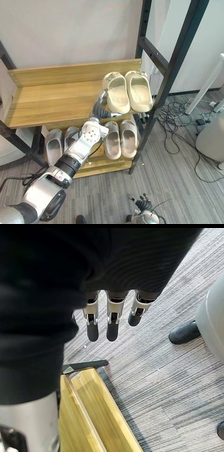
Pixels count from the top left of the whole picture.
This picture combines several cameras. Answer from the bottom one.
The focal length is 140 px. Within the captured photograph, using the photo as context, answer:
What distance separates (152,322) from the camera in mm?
607

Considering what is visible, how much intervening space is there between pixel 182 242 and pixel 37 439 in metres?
0.102

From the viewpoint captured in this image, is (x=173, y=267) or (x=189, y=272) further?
(x=189, y=272)

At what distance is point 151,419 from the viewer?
59.7 cm

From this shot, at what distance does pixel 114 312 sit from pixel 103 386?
49.4cm

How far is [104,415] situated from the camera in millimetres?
572

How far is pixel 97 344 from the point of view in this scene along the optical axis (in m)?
0.726

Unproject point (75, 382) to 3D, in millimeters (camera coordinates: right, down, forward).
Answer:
(-169, 197, 640)

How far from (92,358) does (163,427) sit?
437mm

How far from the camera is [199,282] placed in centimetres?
53.9

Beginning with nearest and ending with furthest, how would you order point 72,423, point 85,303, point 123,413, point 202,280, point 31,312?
point 31,312 → point 85,303 → point 72,423 → point 202,280 → point 123,413

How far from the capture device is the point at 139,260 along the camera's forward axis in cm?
6.8

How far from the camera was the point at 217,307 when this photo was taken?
7.42 inches

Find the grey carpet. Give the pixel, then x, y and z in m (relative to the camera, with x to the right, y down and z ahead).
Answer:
[177, 381], at (0.256, 0.164, 0.559)

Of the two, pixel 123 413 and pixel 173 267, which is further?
pixel 123 413

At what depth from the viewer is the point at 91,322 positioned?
16.2 cm

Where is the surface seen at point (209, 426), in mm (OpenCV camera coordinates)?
(348, 308, 508)

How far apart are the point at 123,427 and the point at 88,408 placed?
16.9cm
